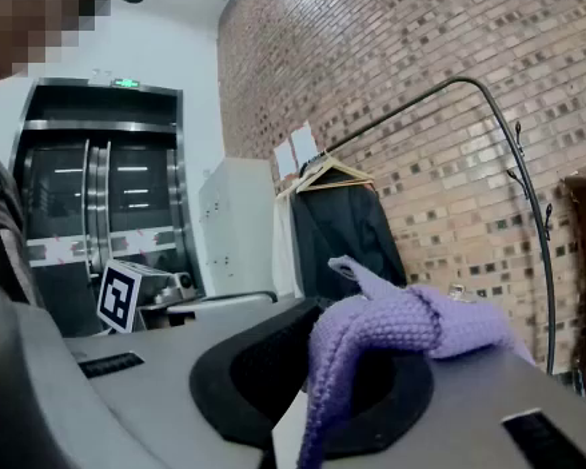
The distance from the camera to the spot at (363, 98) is 0.935 meters.
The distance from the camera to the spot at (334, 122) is 1.124 meters.
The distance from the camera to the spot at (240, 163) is 1.542 meters.
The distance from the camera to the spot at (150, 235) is 1.942 meters.
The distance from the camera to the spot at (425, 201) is 0.841 meters.
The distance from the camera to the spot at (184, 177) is 2.081 meters.
